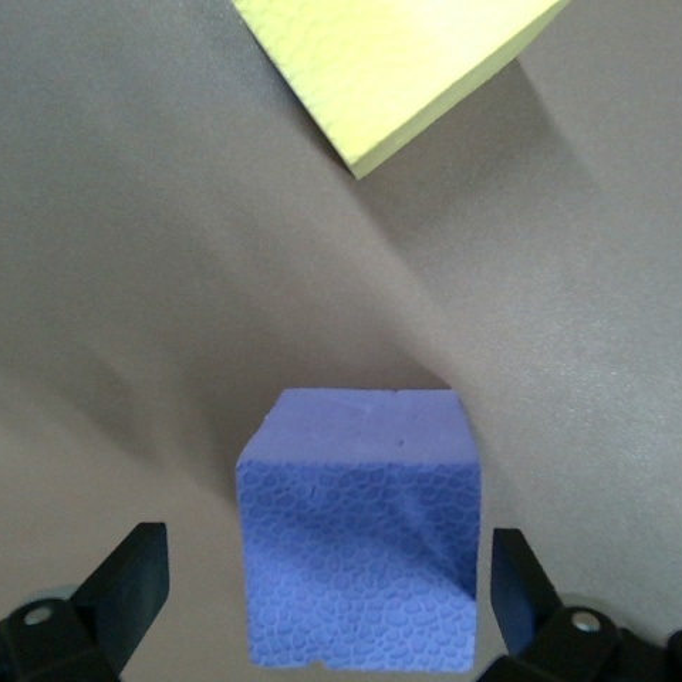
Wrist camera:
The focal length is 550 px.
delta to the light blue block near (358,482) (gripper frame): Right by 9 millimetres, up by 33 millimetres and back by 32 millimetres.
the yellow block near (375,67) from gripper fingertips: 131 millimetres.
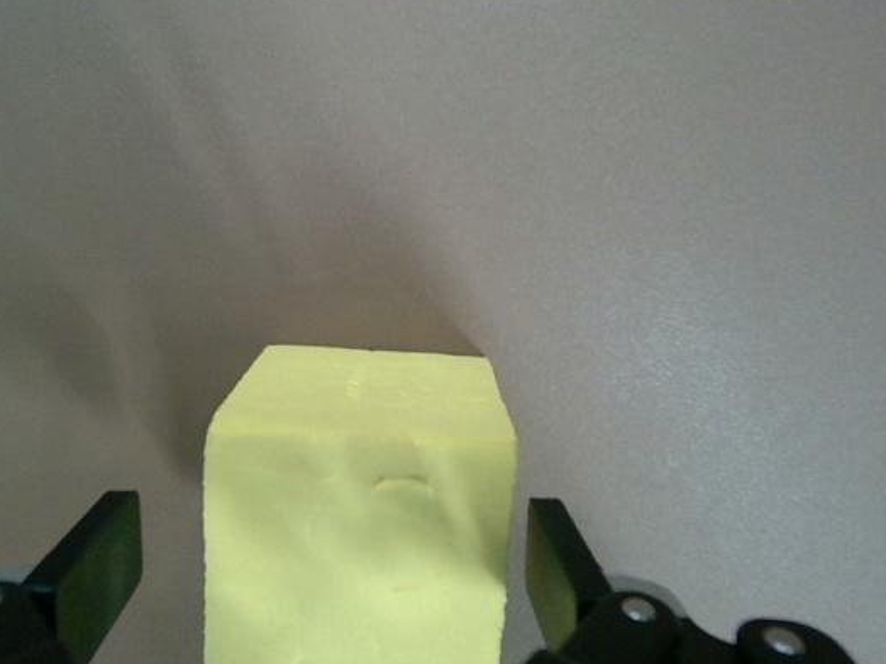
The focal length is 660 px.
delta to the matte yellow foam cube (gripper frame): Right by 8 millimetres, up by 28 millimetres and back by 32 millimetres.
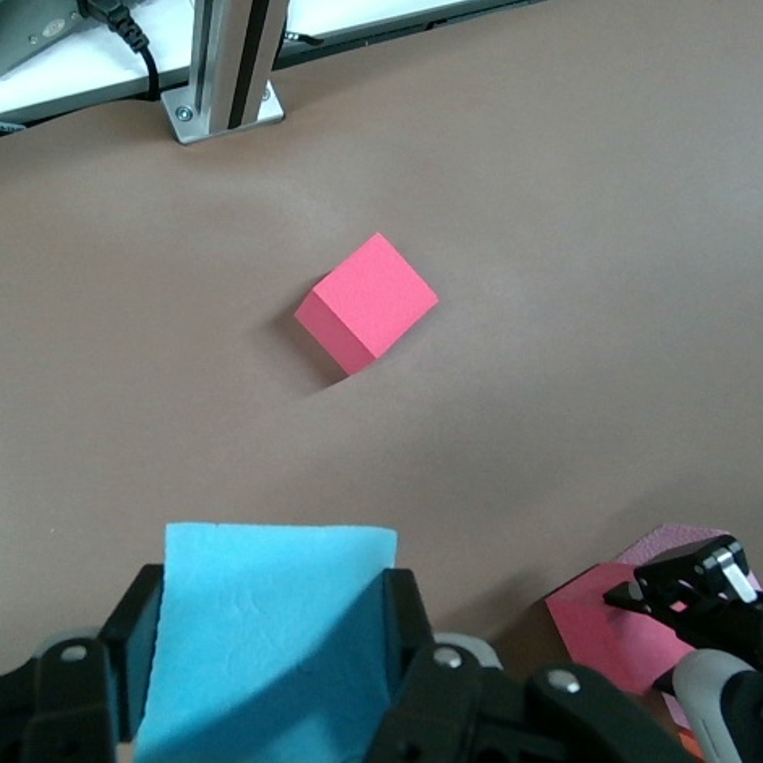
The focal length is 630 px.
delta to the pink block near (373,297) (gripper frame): Right by 46 millimetres, up by 94 millimetres and forward by 239 millimetres.
